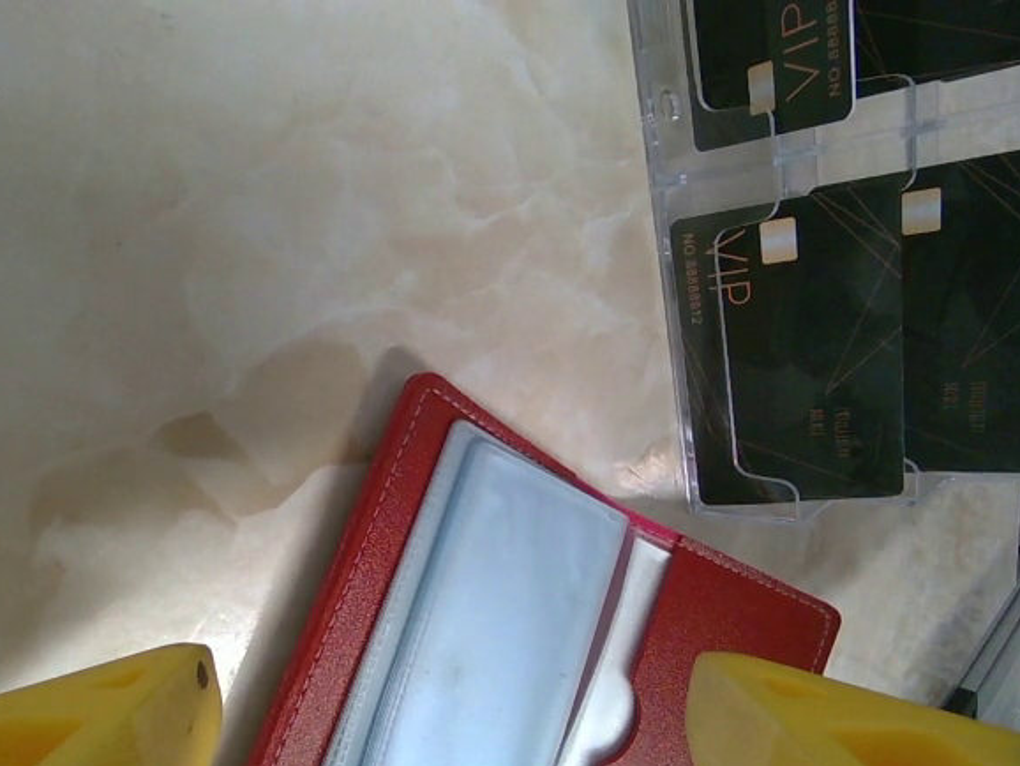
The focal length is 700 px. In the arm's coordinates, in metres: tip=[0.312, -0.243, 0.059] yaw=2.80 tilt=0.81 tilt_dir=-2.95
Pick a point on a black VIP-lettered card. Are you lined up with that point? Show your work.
Black VIP-lettered card: at (964, 207)
Spot straight below the gripper: (301, 607)
Error right in the picture ≈ 0.156 m
Error up in the picture ≈ 0.085 m
Picture right, in the arm's axes = (cos(yaw), sin(yaw)) = (cos(2.80), sin(2.80)) = (-0.942, 0.335)
Picture up, in the arm's axes = (-sin(yaw), cos(yaw)) = (-0.335, -0.942)
Move = error right * picture right + error up * picture up = 0.156 * (-0.942, 0.335) + 0.085 * (-0.335, -0.942) = (-0.175, -0.028) m
Goal = tip + move = (0.312, -0.243) + (-0.175, -0.028) = (0.137, -0.271) m
Distance to move = sqrt((-0.175)^2 + (-0.028)^2) = 0.177 m
Lined up (within 0.02 m)? 0.177 >= 0.02, so no
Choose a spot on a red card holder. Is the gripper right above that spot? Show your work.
Red card holder: at (717, 604)
Spot straight below the gripper: (301, 607)
Error right in the picture ≈ 0.118 m
Error up in the picture ≈ -0.021 m
Picture right, in the arm's axes = (cos(yaw), sin(yaw)) = (cos(2.80), sin(2.80)) = (-0.942, 0.335)
Picture up, in the arm's axes = (-sin(yaw), cos(yaw)) = (-0.335, -0.942)
Move = error right * picture right + error up * picture up = 0.118 * (-0.942, 0.335) + (-0.021) * (-0.335, -0.942) = (-0.104, 0.059) m
Goal = tip + move = (0.312, -0.243) + (-0.104, 0.059) = (0.208, -0.184) m
Distance to move = sqrt((-0.104)^2 + 0.059^2) = 0.120 m
Lined up (within 0.02 m)? 0.120 >= 0.02, so no
